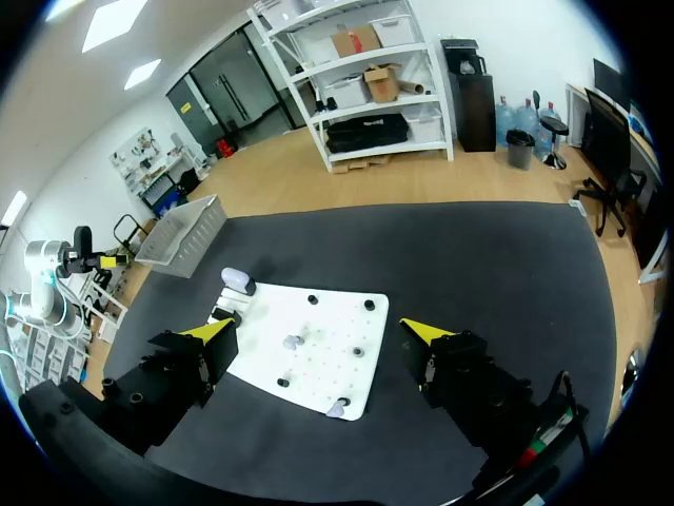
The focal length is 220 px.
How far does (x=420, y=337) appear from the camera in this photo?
7.9cm

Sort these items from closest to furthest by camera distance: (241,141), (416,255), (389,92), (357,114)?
(416,255) < (389,92) < (357,114) < (241,141)

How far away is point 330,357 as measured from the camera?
0.796 ft

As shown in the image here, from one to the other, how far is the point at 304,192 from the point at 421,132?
1154 millimetres

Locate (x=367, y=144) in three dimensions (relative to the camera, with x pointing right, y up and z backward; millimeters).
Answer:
(382, 898, -1828)

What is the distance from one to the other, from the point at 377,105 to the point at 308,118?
60.8 centimetres

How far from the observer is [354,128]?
179.8cm

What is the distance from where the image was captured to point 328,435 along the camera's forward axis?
18.1 cm

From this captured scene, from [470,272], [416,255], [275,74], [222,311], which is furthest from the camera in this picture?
[275,74]

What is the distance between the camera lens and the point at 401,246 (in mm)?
319

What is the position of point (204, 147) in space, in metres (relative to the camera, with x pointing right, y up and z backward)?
(-2.586, 2.135, -4.001)

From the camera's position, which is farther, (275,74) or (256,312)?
(275,74)

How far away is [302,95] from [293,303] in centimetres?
352.7

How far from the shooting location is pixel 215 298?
39.6cm

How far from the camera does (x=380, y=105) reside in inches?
54.97

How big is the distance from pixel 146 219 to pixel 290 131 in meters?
2.990

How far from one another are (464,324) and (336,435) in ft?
0.632

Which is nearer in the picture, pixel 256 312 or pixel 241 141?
pixel 256 312

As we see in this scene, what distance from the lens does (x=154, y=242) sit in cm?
62.8

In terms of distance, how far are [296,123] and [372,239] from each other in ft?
12.483

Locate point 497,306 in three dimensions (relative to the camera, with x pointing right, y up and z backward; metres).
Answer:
(0.208, -0.073, -0.201)

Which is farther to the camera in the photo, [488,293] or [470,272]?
[470,272]

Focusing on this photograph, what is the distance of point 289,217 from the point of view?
480mm
